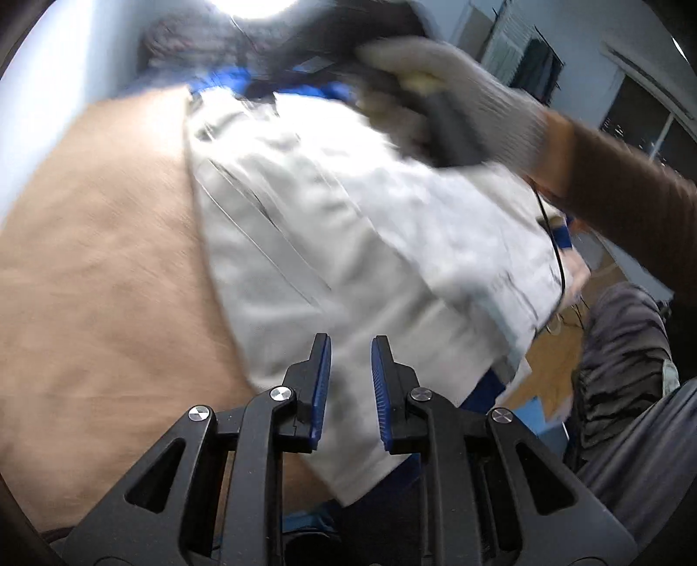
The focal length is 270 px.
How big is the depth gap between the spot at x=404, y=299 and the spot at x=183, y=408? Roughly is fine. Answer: 3 inches.
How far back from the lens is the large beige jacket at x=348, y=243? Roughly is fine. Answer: The depth is 9 inches.
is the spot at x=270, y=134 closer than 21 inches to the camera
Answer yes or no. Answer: yes
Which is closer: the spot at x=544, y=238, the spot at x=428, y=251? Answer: The nearer one is the spot at x=428, y=251.
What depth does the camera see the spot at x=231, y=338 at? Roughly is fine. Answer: 6 inches.
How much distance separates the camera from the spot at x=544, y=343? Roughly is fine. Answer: It's about 35 inches away.
